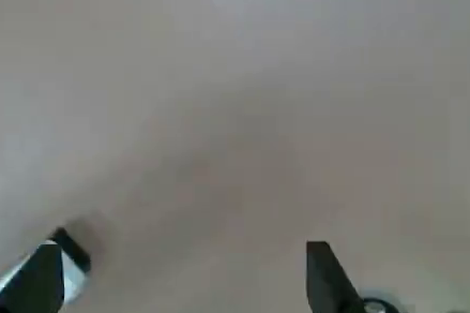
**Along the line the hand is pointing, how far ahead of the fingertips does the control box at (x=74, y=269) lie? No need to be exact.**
36 centimeters.

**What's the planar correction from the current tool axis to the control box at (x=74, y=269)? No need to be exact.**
Left by 17 centimeters, down by 21 centimeters.

